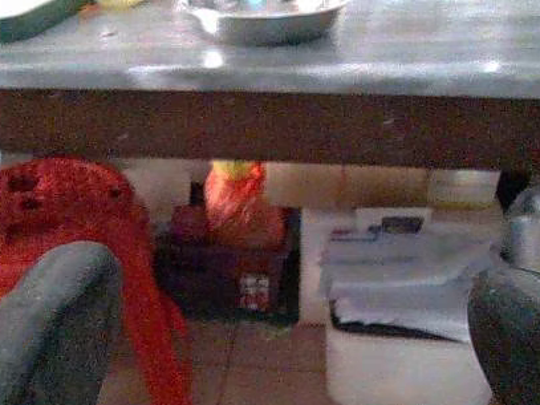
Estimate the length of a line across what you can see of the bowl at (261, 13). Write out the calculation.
Actual span ≈ 12.9 cm
Edge pixels: (189, 13), (337, 13)
Apparent span = 337 - 189 = 148 px
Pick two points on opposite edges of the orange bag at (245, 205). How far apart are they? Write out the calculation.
Actual span ≈ 13.0 cm
Edge pixels: (206, 205), (270, 205)
Apparent span = 270 - 206 = 64 px
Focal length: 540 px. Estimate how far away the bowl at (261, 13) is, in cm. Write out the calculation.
Depth = focal length * actual span / apparent span = 540 * 12.9 / 148 = 47.1 cm
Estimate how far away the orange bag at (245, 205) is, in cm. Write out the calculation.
Depth = focal length * actual span / apparent span = 540 * 13.0 / 64 = 109.7 cm
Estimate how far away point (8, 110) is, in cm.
46.2
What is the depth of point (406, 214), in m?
0.963
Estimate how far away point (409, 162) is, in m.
0.461
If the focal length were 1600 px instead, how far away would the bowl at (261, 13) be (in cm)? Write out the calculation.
Depth = focal length * actual span / apparent span = 1600 * 12.9 / 148 = 139.5 cm
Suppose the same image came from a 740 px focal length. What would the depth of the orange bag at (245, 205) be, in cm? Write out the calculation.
Depth = focal length * actual span / apparent span = 740 * 13.0 / 64 = 150.3 cm
